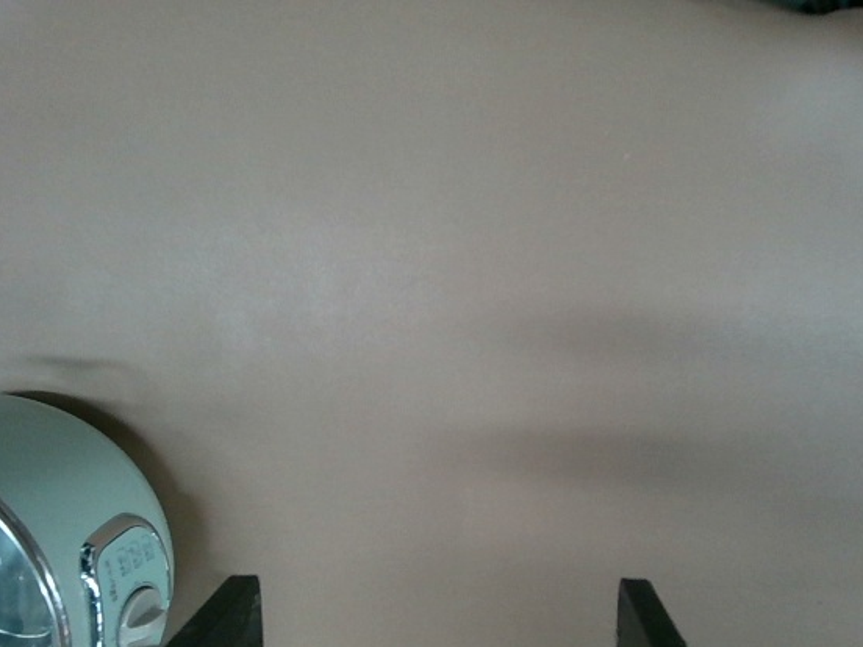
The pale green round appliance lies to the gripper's left.
